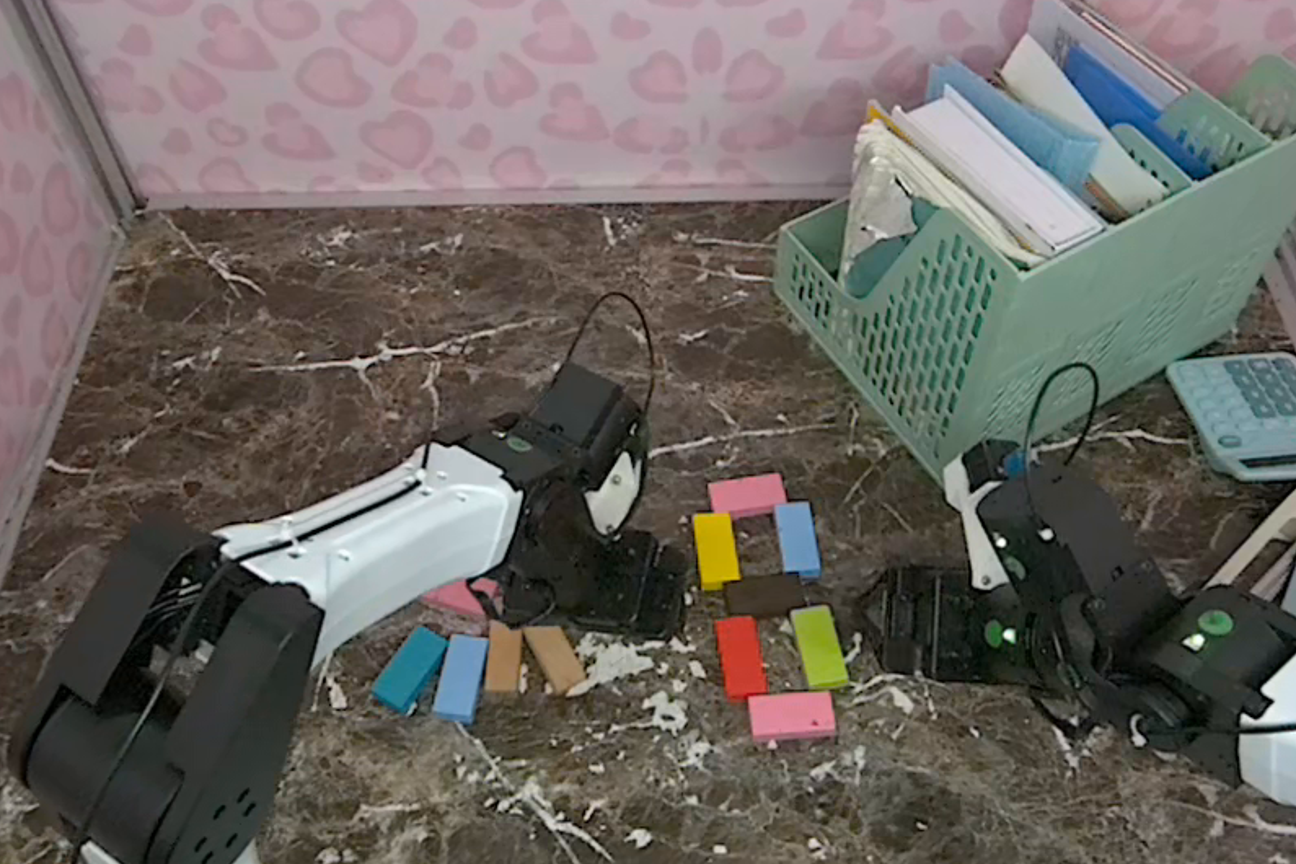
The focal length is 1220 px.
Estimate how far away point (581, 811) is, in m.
0.85
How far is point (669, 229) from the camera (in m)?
1.22
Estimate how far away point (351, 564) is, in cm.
54.5
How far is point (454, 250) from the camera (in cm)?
120.1
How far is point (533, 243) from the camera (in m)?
1.21
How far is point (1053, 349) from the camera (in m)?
0.92
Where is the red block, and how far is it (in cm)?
(740, 639), 92.7 cm
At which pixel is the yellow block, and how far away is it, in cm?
(721, 553), 97.3 cm
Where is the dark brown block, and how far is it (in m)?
(750, 594), 0.959 m
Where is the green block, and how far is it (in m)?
(825, 664), 0.908 m
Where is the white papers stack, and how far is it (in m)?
(915, 154), 0.898 m
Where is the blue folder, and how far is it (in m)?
(1115, 96), 0.995 m
